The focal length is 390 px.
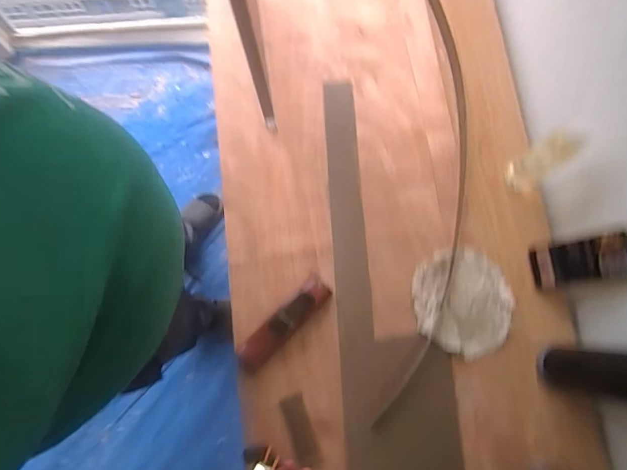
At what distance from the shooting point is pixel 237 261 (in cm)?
69.1

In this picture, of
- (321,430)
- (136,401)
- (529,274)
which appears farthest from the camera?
(136,401)

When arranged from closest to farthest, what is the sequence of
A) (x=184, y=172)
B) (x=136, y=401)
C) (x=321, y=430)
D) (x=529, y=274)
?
(x=321, y=430) < (x=529, y=274) < (x=136, y=401) < (x=184, y=172)

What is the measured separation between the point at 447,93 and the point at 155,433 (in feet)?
4.085

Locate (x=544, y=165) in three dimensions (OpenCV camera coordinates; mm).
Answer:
(388, -116, 673)

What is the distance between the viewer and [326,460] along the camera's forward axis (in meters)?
0.612

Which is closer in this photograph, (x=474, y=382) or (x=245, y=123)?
(x=474, y=382)

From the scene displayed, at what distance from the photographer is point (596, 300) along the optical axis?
2.118ft

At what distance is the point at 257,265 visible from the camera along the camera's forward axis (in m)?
0.690

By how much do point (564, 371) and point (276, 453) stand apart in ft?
1.584

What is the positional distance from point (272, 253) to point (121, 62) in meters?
1.224

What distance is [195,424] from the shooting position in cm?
119.7

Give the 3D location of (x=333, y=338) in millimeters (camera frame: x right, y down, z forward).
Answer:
(35, 179, 673)

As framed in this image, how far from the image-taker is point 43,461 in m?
1.123

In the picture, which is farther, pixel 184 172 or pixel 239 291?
pixel 184 172

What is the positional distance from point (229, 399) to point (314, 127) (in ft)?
2.951

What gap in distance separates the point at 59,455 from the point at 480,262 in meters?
1.304

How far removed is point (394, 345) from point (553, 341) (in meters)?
0.275

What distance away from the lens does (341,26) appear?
0.839m

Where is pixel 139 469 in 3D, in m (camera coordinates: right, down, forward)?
(-0.523, 0.705, 1.135)

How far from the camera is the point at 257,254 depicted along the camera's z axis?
2.286ft

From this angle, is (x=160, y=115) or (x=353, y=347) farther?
(x=160, y=115)

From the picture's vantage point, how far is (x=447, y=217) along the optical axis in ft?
2.377
